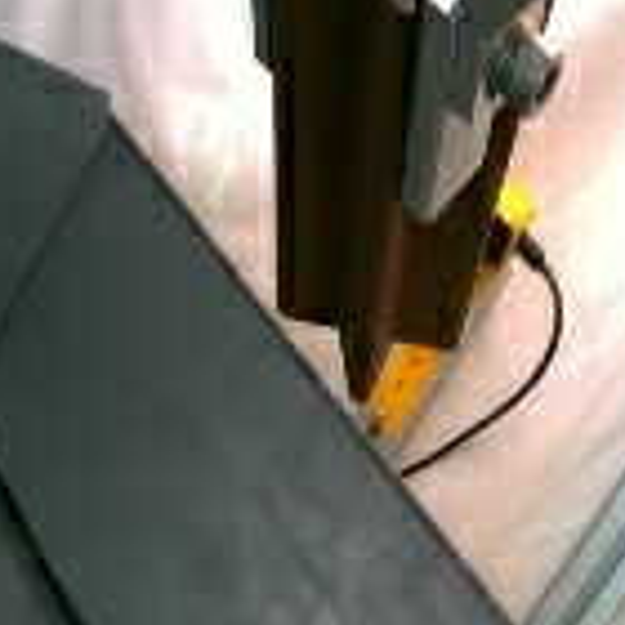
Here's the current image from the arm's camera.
[request] What's the camera's distance to pixel column 310, row 618? Spell it out.
[reply] forty-six centimetres
[request] What's the camera's distance to pixel column 354, row 435? Spell it out.
[reply] fifty-two centimetres
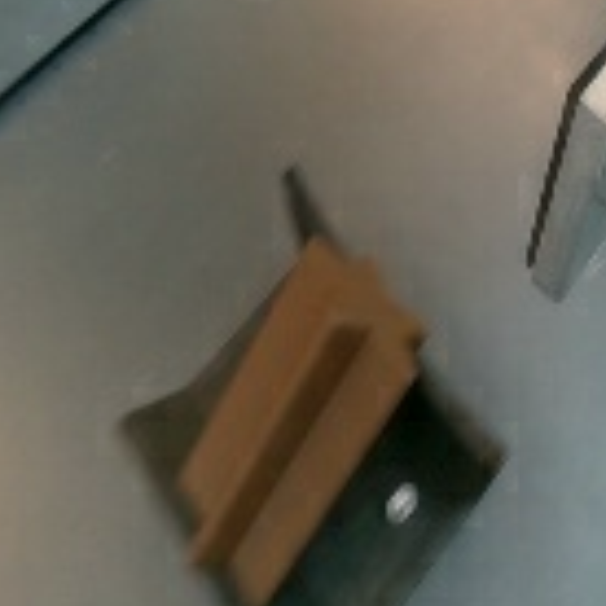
[request] What's the camera's distance to pixel column 357, row 160? Spell it out.
[reply] thirty-six centimetres
[request] What's the camera's distance to the fixture at column 309, row 463? Spell it out.
[reply] twenty-six centimetres
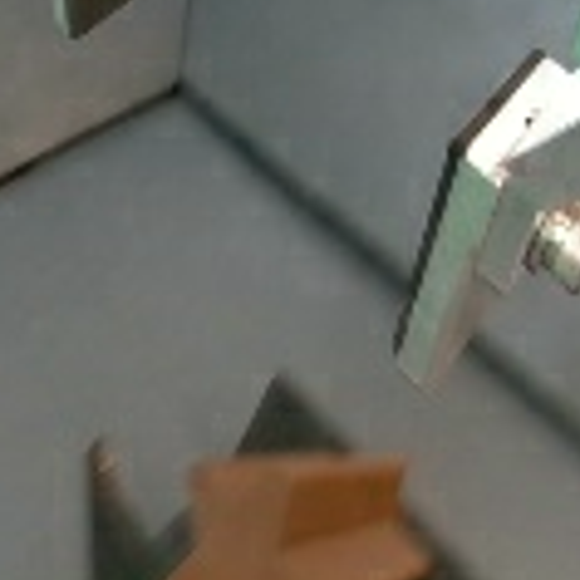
[request] What's the camera's distance to pixel column 287, row 277? Spell it out.
[reply] forty-four centimetres
[request] What's the camera's distance to pixel column 356, row 395? Spell it out.
[reply] thirty-nine centimetres
